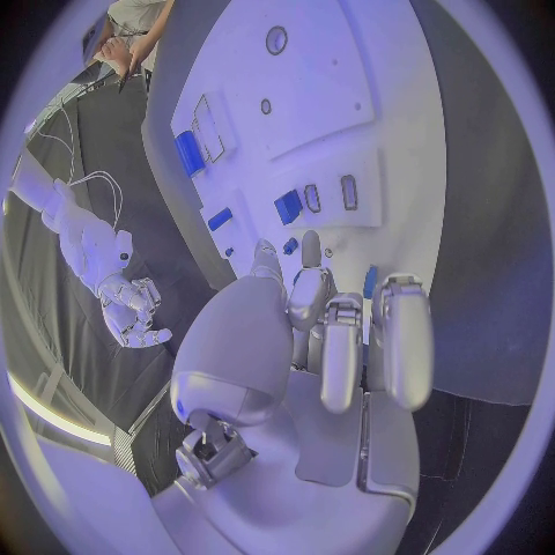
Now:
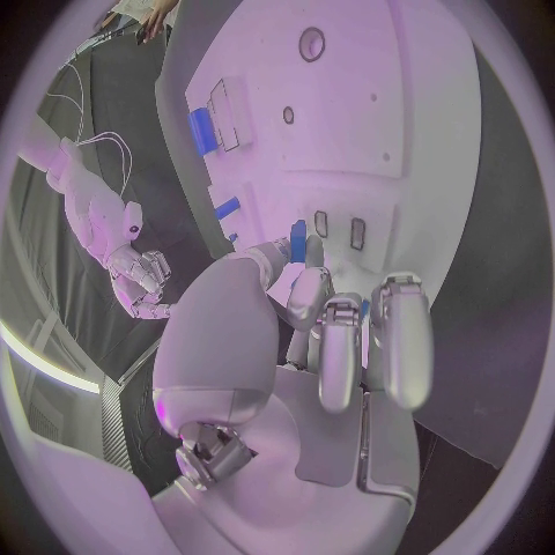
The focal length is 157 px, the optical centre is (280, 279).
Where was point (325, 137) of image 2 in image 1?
[301, 112]
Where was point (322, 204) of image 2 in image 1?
[309, 178]
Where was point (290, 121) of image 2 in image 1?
[268, 112]
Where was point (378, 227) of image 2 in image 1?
[367, 176]
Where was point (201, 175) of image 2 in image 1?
[192, 201]
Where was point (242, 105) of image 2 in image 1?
[223, 115]
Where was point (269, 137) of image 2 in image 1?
[252, 134]
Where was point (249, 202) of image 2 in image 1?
[240, 208]
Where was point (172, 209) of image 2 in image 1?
[168, 249]
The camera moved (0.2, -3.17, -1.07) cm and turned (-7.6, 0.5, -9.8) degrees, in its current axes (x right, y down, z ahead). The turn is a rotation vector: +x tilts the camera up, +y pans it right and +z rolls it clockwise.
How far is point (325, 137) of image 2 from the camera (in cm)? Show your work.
Same point in image 1: (301, 112)
Lens distortion: too large to triangulate
Depth ≈ 9.6 cm
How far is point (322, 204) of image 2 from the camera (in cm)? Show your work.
Same point in image 1: (309, 178)
Lens distortion: too large to triangulate
Depth ≈ 13.2 cm
